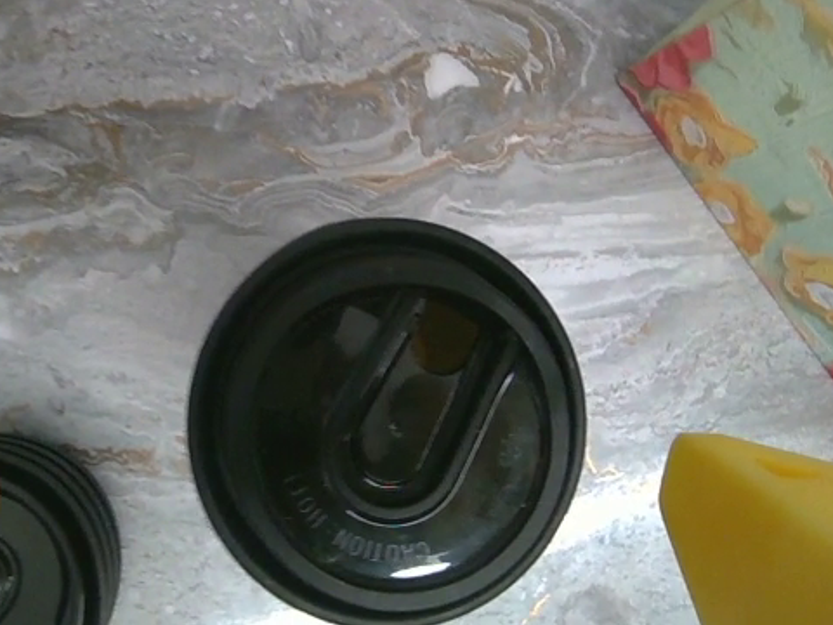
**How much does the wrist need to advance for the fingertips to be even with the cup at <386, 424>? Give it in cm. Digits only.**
4.0

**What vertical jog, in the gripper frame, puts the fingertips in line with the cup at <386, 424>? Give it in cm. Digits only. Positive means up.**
-2.8

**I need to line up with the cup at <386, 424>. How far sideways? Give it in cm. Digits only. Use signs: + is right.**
1.3

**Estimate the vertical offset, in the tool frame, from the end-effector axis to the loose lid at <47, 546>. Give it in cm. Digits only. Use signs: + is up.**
-10.4

